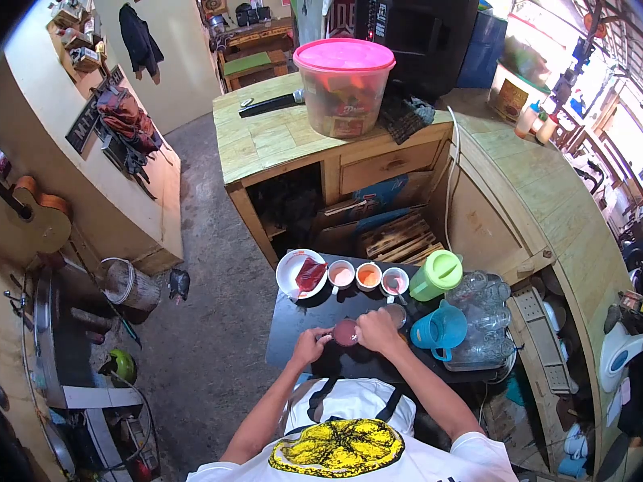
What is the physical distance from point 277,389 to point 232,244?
135.1 cm

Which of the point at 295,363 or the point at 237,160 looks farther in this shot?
the point at 237,160

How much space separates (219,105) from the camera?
0.795 metres

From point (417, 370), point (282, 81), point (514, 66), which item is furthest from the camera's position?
point (282, 81)

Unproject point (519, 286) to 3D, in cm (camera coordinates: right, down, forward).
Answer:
(74.7, 17.2, 70.7)

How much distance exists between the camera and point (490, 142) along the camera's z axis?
64.7 cm

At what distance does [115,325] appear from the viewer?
1.294 m

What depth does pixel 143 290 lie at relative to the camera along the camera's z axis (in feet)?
4.347

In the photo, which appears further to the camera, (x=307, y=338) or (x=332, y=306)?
(x=332, y=306)

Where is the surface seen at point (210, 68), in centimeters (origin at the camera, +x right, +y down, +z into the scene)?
(-122.3, -186.4, 199.2)

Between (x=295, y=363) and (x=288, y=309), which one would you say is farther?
(x=288, y=309)

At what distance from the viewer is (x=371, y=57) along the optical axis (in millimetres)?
493

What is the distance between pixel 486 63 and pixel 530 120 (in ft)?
1.037

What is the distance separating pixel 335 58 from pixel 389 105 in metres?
0.301

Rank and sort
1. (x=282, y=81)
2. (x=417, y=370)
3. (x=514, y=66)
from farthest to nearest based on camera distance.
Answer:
(x=282, y=81) > (x=514, y=66) > (x=417, y=370)

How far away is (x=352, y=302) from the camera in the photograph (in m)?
0.767

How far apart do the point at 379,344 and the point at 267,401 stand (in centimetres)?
27.1

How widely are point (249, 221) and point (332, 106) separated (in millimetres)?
434

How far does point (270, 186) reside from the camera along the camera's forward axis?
796 mm

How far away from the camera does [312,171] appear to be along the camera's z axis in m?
0.768

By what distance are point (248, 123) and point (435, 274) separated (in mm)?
724

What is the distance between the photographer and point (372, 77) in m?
0.503

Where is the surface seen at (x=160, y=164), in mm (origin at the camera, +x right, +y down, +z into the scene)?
(-1234, -578, 1526)
